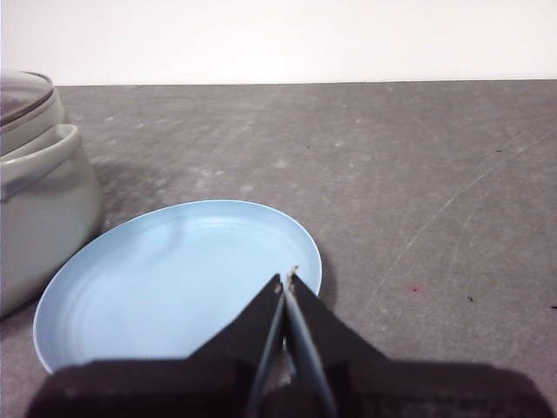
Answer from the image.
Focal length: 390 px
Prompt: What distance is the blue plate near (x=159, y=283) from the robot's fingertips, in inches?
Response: Roughly 8.2 in

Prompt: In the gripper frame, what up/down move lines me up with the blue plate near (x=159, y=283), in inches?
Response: Down: 3.8 in

